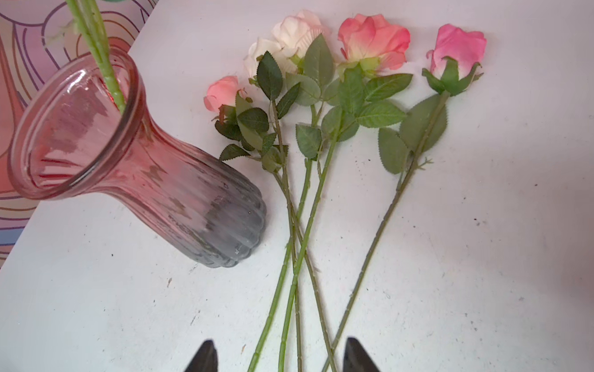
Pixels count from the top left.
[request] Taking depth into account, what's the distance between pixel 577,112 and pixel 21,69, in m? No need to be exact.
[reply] Around 0.76 m.
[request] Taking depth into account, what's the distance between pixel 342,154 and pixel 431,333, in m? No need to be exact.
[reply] Around 0.19 m.
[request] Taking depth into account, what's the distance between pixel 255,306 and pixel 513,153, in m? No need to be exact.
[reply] Around 0.29 m.
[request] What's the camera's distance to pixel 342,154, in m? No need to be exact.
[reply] Around 0.35 m.
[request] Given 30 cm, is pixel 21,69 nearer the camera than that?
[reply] Nope.
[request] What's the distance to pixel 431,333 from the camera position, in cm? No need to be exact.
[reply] Around 27 cm.
